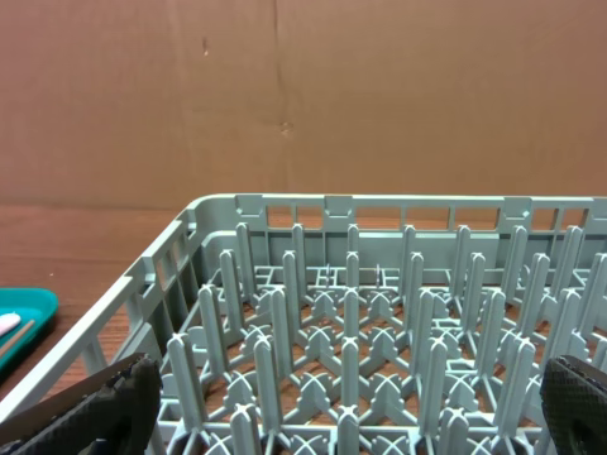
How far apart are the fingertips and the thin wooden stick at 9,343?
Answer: approx 40.8 centimeters
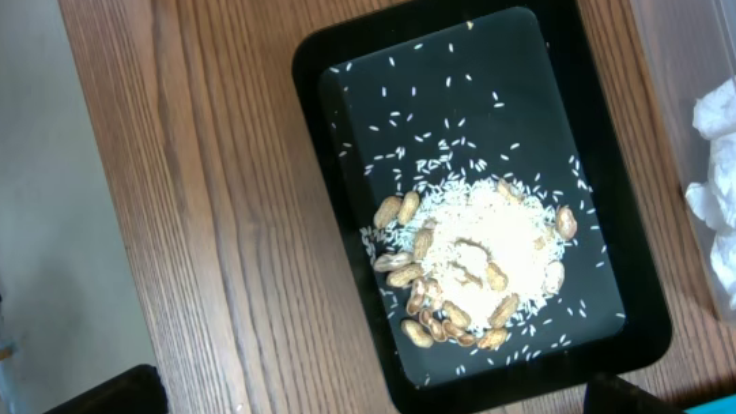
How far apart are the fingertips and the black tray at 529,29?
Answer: approx 30.6 centimeters
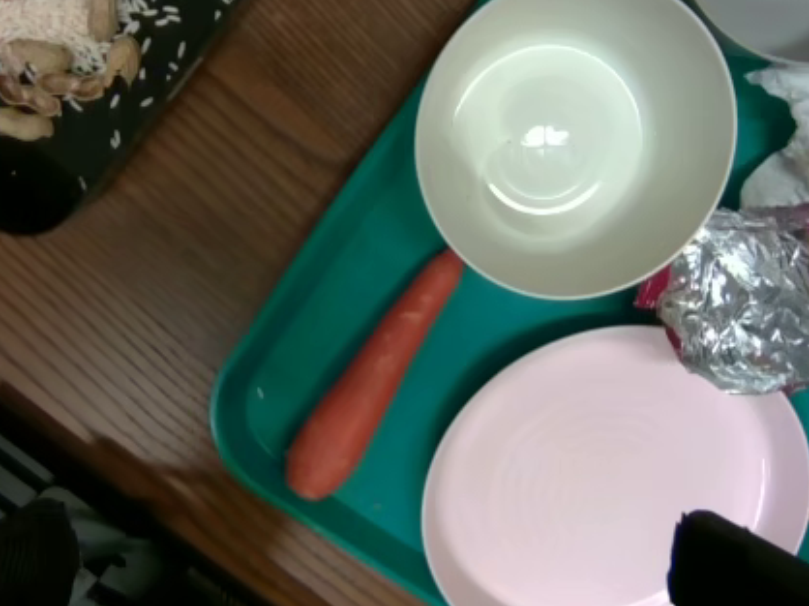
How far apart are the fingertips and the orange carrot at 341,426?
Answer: approx 18.7 centimeters
